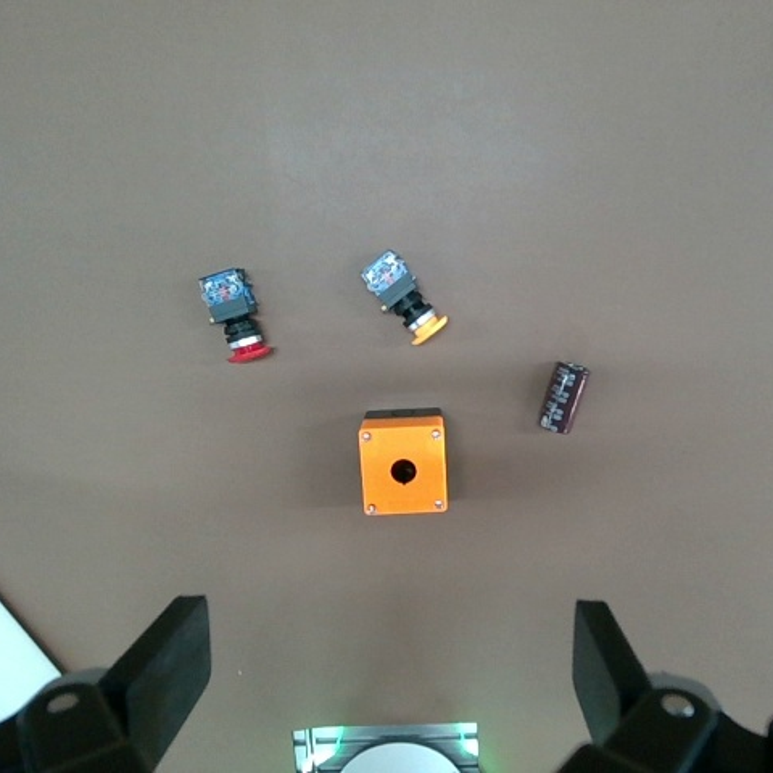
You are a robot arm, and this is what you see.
> How far forward along the approach axis does the orange box seen at <403, 462> sit relative to the gripper's fingertips?
A) 67 centimetres
B) 37 centimetres
B) 37 centimetres
